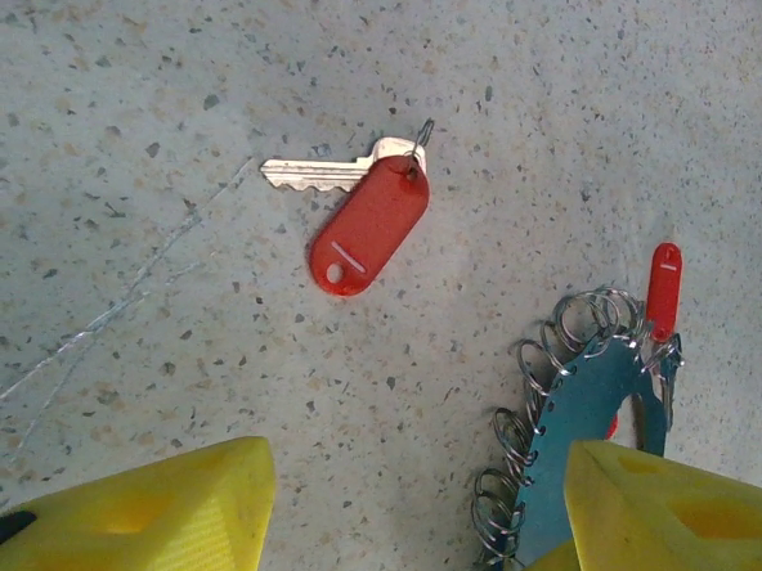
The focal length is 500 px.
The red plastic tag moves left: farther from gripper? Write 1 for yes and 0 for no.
1

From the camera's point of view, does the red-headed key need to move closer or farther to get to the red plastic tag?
Closer

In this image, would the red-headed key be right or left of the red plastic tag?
Right

